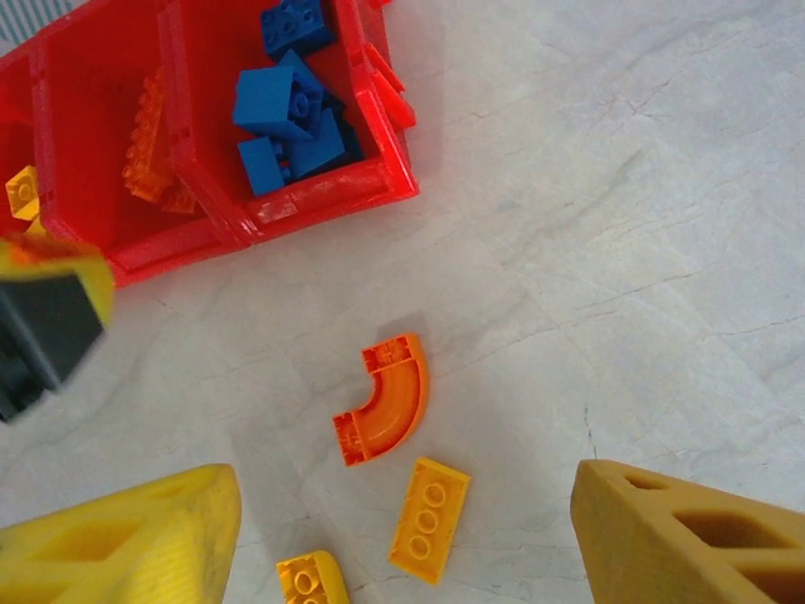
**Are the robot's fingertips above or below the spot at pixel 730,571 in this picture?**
above

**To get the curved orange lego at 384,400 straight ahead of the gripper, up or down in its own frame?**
down

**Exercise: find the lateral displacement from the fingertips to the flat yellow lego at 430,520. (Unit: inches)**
right 0.7 in

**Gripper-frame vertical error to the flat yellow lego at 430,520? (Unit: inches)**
down 6.5 in

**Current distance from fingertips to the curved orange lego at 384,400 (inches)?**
about 8.1 in

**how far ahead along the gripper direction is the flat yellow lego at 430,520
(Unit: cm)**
about 13.1 cm

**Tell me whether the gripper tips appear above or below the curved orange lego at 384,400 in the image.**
below

